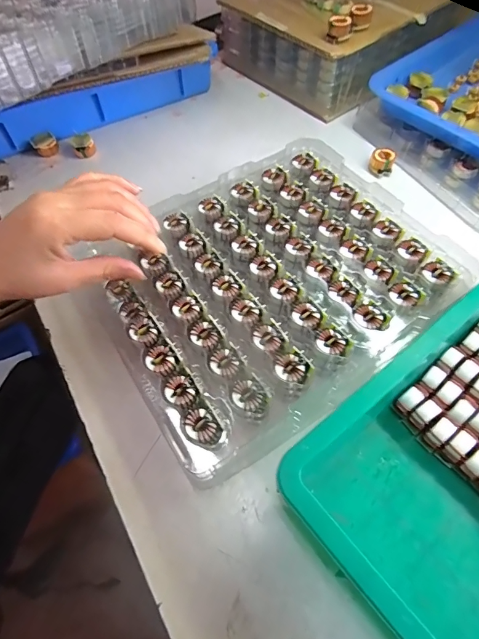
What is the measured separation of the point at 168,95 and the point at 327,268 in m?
0.408

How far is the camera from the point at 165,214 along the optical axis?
0.394 metres

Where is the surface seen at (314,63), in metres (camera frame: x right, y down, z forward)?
(0.104, -0.355, 0.535)

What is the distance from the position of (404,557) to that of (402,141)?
0.451 meters

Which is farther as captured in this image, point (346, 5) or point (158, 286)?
point (346, 5)

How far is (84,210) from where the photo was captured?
241 mm

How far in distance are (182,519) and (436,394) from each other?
21.8cm

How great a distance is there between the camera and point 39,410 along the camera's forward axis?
1.667 ft

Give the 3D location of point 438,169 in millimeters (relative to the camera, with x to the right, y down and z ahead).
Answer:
(236, -178, 460)

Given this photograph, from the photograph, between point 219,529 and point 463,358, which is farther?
point 463,358

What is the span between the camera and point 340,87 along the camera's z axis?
0.510 m

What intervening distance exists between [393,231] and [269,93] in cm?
35.2

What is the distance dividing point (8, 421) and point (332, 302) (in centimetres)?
44.1

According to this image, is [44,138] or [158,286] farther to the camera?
[44,138]

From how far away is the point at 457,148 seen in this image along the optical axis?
440 mm

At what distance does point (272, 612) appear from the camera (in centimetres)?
25.7

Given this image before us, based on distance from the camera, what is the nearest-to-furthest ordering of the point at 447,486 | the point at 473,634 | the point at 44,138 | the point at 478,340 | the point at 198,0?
the point at 473,634
the point at 447,486
the point at 478,340
the point at 44,138
the point at 198,0

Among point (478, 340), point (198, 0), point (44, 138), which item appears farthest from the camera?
point (198, 0)

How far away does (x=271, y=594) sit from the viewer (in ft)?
0.858

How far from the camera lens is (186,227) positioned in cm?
38.6

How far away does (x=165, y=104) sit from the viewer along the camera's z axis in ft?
1.918

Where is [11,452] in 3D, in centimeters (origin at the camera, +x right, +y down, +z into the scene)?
(-28.2, 16.4, 47.8)

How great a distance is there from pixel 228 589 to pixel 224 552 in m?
0.022
